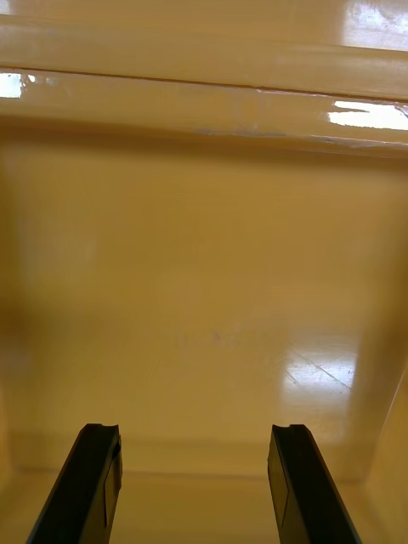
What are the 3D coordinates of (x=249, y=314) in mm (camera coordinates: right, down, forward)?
(36, 29, 229)

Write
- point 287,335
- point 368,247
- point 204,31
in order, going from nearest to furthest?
point 204,31 → point 368,247 → point 287,335

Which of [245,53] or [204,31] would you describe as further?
[204,31]

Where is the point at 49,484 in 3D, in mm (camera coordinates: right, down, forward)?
(-121, 176, 273)

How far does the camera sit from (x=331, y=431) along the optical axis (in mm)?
270

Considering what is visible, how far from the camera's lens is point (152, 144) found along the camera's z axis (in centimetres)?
18.8

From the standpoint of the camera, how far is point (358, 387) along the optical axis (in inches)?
10.01

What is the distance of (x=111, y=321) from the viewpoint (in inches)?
8.97

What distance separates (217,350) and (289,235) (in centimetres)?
9.4

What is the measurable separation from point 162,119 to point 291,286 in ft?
0.431

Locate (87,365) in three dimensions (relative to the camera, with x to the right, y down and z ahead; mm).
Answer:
(-79, 68, 241)

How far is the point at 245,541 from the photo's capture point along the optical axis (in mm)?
251

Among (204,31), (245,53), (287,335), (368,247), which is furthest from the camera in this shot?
(287,335)

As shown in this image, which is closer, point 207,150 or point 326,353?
point 207,150

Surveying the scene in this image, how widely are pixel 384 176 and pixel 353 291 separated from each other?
7.5cm

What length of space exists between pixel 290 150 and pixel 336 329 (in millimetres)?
127

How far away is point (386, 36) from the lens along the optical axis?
171 mm

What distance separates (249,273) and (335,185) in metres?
0.074

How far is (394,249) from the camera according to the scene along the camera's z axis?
0.704 ft

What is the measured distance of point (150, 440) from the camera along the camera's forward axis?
268 millimetres

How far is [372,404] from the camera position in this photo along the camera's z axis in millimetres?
261

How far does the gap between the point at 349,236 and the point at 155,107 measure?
0.140 m
